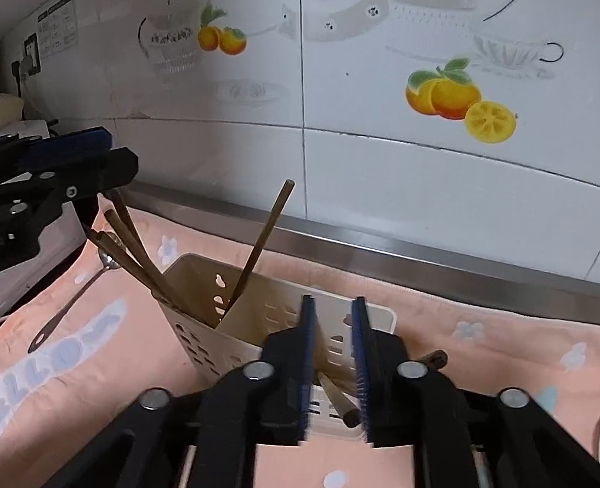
please estimate depth for point [294, 104]
Reply in plain English. In camera coordinates, point [294, 104] has a depth of 12.3 inches.
Please tell me the depth of point [233, 365] as seen from the camera. Reply in plain English. From where the picture was taken, point [233, 365] is about 10.3 inches away.
depth from camera for the spoon located at [72, 304]
Reply in plain English. (Use 'unknown' if it's out of view.) The camera is separated from the spoon located at [72, 304] by 17.3 inches.
